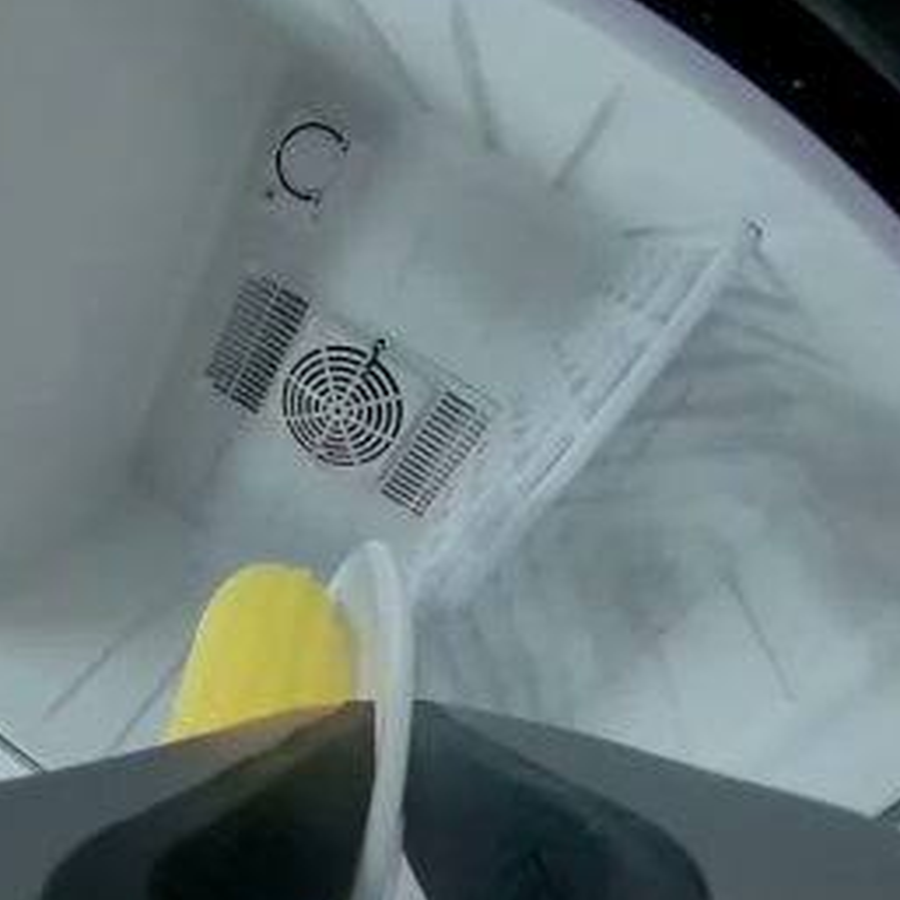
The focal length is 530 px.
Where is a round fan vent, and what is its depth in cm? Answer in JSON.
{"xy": [341, 397], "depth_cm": 33.8}
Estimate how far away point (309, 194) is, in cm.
30.1
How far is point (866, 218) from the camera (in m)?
0.08
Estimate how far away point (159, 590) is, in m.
0.36
